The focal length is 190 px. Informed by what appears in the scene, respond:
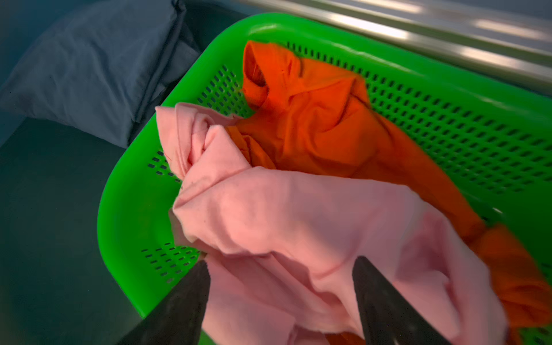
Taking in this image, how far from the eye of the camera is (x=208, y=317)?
0.13 metres

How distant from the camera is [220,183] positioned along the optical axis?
0.16m

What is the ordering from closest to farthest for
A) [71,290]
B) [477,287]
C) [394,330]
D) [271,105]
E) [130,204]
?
[394,330] < [477,287] < [130,204] < [271,105] < [71,290]

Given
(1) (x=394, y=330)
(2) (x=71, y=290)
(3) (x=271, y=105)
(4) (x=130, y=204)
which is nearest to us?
(1) (x=394, y=330)

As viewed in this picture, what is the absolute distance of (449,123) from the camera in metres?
0.16

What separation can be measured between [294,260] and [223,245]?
0.188ft

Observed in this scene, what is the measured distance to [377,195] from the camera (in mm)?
146

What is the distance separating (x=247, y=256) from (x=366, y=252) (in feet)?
0.30

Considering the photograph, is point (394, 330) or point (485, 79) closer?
point (394, 330)

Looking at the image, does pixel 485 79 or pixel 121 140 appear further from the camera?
pixel 121 140

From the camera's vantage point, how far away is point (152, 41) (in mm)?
268

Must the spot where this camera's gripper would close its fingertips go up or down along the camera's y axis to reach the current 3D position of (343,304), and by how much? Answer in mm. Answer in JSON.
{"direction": "down", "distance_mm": 50}

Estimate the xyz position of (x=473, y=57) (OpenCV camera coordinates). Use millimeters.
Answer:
(190, -94, 185)

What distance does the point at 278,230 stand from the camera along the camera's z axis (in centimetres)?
14.5

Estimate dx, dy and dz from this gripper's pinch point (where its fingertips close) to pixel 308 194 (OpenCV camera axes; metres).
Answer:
(0.026, -0.028, 0.055)

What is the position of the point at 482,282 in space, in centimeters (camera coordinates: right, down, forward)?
(14.0, 7.6, 13.2)

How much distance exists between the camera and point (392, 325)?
65mm

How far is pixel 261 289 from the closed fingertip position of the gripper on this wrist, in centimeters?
7.2

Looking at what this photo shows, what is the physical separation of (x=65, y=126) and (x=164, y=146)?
0.35 m

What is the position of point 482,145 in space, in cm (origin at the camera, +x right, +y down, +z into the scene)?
(16.5, -1.3, 15.4)

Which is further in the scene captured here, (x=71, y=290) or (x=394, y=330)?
(x=71, y=290)

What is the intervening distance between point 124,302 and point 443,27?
45.3 centimetres

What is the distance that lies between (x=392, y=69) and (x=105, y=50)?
38.7cm

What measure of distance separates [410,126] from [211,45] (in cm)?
20.4

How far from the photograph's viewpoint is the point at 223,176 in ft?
0.53

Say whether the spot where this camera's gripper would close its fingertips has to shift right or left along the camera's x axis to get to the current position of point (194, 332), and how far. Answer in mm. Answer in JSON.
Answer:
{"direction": "left", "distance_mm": 33}

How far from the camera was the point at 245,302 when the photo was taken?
0.14m
